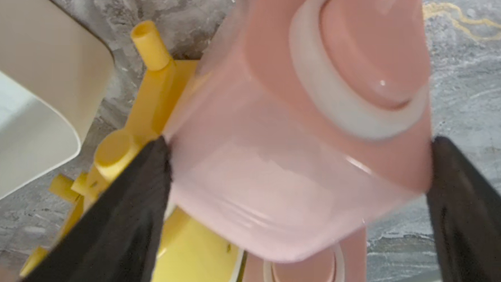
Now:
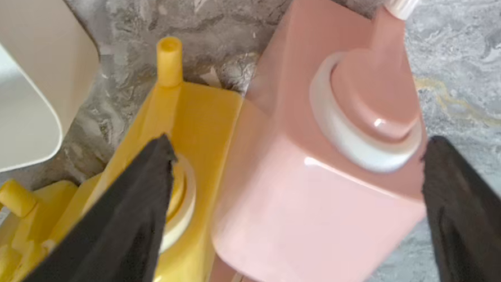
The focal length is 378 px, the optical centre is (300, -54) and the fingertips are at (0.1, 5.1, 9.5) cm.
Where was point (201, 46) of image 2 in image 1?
[190, 22]
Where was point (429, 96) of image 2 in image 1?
[443, 22]
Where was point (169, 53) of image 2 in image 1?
[143, 37]
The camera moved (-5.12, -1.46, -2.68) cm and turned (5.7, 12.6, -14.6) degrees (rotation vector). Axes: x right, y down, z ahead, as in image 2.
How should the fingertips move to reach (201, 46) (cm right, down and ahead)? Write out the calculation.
In image 1: (190, 22)
Lens distortion: small
Corrected for the turn = (190, 22) rotated by (-5.7, -12.6, 14.6) degrees = (65, 26)
Parallax in x = 65 - 201 = -136 px
Pixels from centre = 65 - 300 = -235 px
Depth = (focal length × move right - pixels from centre × move ahead) / parallax = (378 × (-5.12) - (-235) × (-2.68)) / (-136) = (-1935.36 - 629.8) / (-136) = -2565.16 / (-136) = 18.9 cm
Right of the camera ≈ -4.9 cm
Down from the camera ≈ 4.7 cm
From the fingertips = (right, down, depth) - fingertips = (-4.9, 4.7, 18.9) - (0.1, 5.1, 9.5) = (-5.0, -0.4, 9.4) cm
Between the fingers? no
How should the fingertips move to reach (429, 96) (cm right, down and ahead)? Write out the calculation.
In image 1: (443, 22)
Lens distortion: small
Corrected for the turn = (443, 22) rotated by (-5.7, -12.6, 14.6) degrees = (330, 80)
Parallax in x = 330 - 429 = -99 px
Pixels from centre = 330 - 300 = 30 px
Depth = (focal length × move right - pixels from centre × move ahead) / parallax = (378 × (-5.12) - 30 × (-2.68)) / (-99) = (-1935.36 - (-80.4)) / (-99) = -1854.96 / (-99) = 18.7 cm
Right of the camera ≈ 6.5 cm
Down from the camera ≈ 7.0 cm
From the fingertips = (right, down, depth) - fingertips = (6.5, 7.0, 18.7) - (0.1, 5.1, 9.5) = (6.4, 1.9, 9.2) cm
Between the fingers? no
